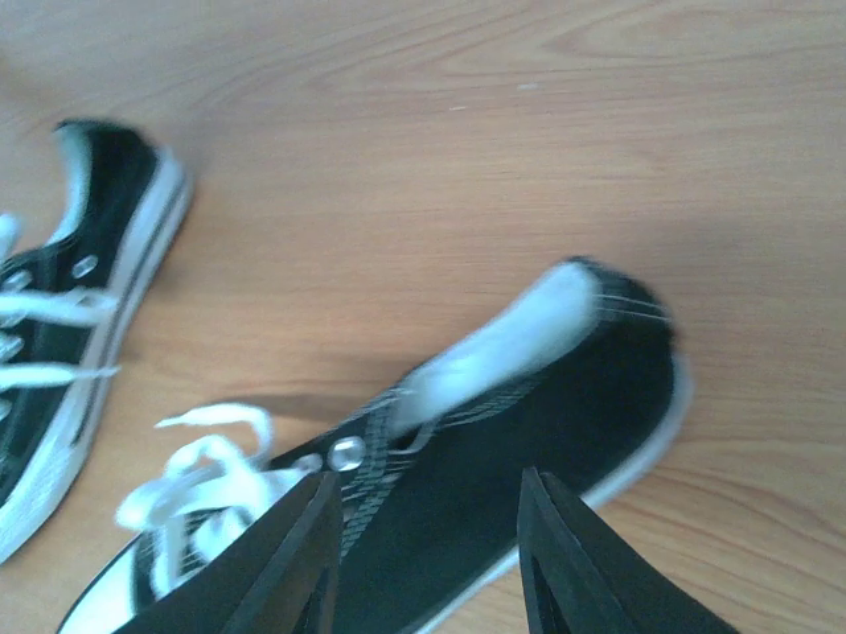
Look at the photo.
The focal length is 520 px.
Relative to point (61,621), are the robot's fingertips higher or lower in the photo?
The robot's fingertips are higher in the photo.

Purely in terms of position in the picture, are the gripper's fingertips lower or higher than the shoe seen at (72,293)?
In the picture, the gripper's fingertips appear lower than the shoe seen at (72,293).

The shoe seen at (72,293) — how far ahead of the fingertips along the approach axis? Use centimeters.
16.7 centimeters or so.

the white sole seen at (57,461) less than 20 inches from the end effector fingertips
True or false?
True

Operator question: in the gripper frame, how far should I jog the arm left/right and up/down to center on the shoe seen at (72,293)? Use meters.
Go 0.184 meters to the left and 0.032 meters down.

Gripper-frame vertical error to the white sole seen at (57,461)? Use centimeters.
Move 10.5 centimeters down.

